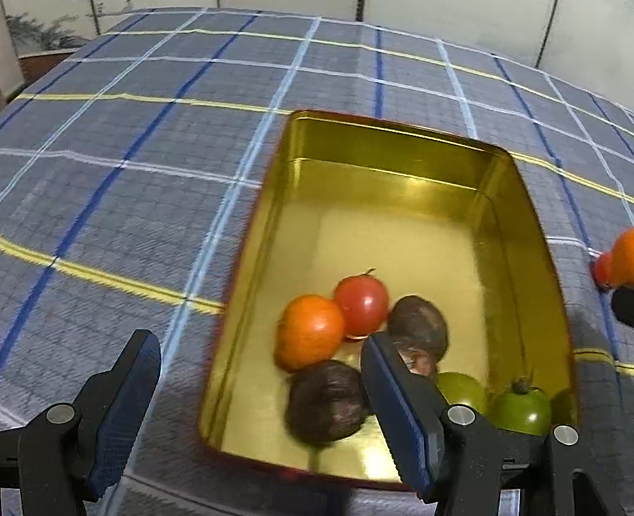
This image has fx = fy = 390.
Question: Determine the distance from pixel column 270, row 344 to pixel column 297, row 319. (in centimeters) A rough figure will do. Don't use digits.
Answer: four centimetres

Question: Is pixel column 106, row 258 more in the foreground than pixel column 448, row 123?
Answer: yep

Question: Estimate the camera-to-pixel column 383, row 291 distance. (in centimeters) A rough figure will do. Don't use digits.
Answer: twenty centimetres

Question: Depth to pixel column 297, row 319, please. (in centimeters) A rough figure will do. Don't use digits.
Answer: eighteen centimetres

